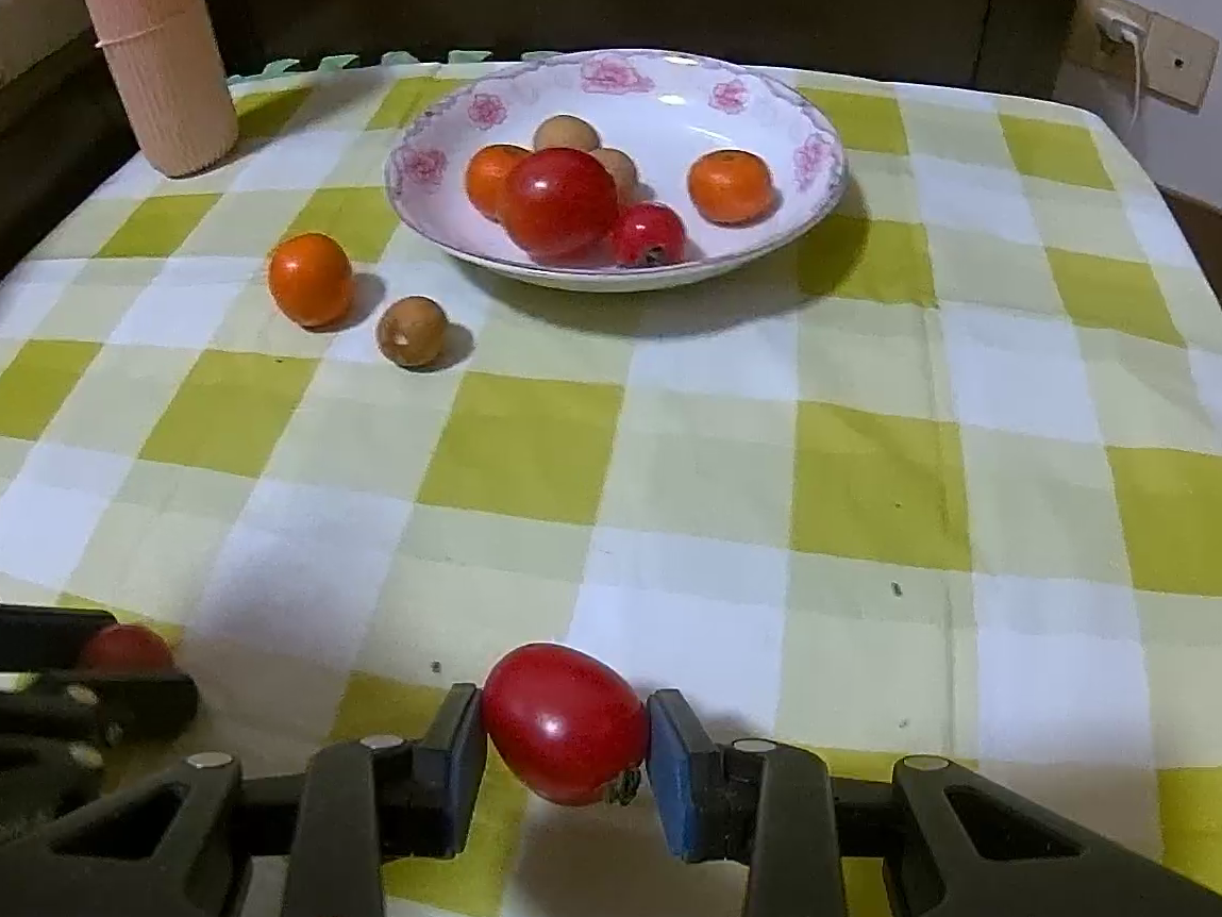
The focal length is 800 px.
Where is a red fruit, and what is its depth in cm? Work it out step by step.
Pixel: (563, 717)
Edges: (504, 656), (615, 777)
Span in pixels = √((615 - 504)² + (777 - 656)²) = 164 px
Physical span ≈ 2.9 cm
Depth = focal length · physical span / span in pixels = 800 · 2.9 / 164 = 14.1 cm
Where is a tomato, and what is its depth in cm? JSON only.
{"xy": [563, 199], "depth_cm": 25.6}
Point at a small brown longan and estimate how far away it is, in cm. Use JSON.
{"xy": [415, 323], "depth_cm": 25.4}
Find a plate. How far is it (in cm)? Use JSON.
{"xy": [663, 107], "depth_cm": 33.3}
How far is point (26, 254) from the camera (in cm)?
34.8
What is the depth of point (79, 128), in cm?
38.1
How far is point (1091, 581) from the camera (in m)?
0.197
